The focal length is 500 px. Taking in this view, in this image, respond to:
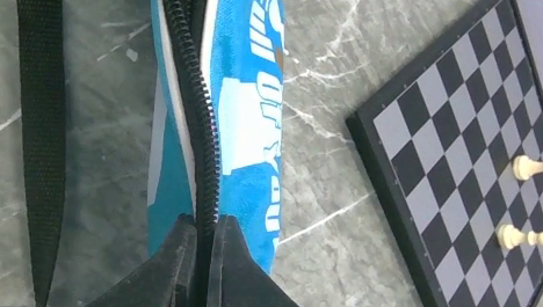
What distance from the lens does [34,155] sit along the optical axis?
0.769ft

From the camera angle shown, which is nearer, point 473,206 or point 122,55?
point 122,55

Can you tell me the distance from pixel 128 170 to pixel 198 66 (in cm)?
15.3

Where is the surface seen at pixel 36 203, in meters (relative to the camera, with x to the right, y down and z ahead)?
(-0.113, 0.024, 0.233)

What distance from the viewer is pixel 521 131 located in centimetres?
56.3

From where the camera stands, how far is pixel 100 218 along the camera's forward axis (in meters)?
0.26

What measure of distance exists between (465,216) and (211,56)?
1.287 feet

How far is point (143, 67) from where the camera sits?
0.924 feet

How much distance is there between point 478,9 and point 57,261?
458mm

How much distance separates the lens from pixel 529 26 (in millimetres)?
603

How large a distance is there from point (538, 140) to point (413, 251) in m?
0.27

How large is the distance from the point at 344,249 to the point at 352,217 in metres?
0.03

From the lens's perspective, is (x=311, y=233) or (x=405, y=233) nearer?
(x=311, y=233)

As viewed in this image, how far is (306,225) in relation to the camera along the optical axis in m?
0.36

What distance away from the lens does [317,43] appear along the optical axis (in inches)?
15.09

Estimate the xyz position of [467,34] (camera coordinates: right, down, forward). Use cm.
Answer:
(18.4, -11.3, 49.6)

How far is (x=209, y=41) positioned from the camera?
0.14 metres

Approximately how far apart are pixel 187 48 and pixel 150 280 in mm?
67

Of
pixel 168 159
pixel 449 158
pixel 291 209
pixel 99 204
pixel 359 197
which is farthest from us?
pixel 449 158

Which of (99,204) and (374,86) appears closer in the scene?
(99,204)

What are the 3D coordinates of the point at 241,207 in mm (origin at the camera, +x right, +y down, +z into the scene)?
(-10, 17, 161)

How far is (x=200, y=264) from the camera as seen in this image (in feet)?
0.33

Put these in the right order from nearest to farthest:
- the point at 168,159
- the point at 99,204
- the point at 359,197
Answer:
1. the point at 168,159
2. the point at 99,204
3. the point at 359,197
